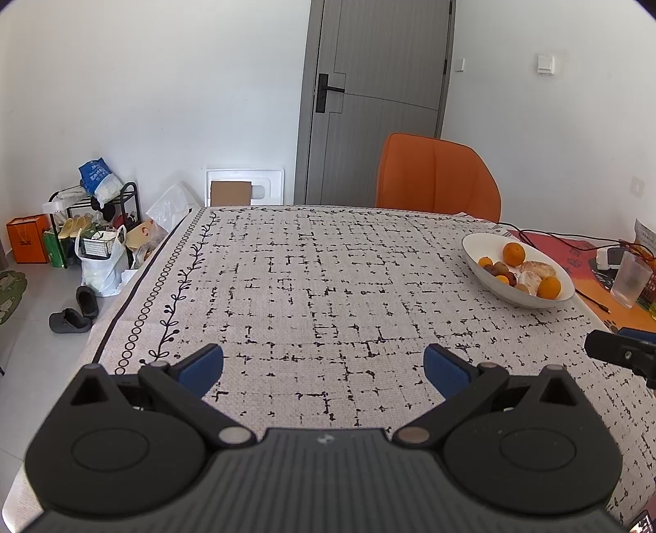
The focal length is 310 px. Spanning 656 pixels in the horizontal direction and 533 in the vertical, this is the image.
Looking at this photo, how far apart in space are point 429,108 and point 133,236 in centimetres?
193.0

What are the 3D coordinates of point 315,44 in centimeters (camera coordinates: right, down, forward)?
(-5.6, -127.4, 135.2)

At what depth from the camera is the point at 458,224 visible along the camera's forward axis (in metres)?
0.63

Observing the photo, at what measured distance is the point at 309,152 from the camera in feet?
5.54

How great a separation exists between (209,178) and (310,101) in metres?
0.73

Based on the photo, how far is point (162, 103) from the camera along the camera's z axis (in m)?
1.38

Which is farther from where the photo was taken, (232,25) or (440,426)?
(232,25)

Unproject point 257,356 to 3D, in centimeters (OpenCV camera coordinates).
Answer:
(-6.2, 7.5, 26.7)

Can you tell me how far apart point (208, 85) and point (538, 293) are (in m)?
1.78

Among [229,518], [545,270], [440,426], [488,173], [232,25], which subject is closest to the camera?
[229,518]

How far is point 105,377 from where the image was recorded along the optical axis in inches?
2.76

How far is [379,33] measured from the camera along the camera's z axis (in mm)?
1347

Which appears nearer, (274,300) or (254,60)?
(274,300)

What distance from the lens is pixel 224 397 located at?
220 mm

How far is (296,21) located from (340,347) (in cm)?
177.4

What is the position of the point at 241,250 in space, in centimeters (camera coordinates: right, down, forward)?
(-12.3, -3.3, 43.5)

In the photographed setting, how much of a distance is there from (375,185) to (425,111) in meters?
0.59

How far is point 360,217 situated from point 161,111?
155.4 centimetres

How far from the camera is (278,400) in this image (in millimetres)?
228

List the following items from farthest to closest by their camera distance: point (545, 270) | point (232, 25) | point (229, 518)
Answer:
point (232, 25) → point (545, 270) → point (229, 518)

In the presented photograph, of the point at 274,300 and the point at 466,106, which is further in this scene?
the point at 466,106

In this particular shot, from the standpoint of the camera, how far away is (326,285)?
14.49 inches

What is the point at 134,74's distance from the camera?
124.0cm
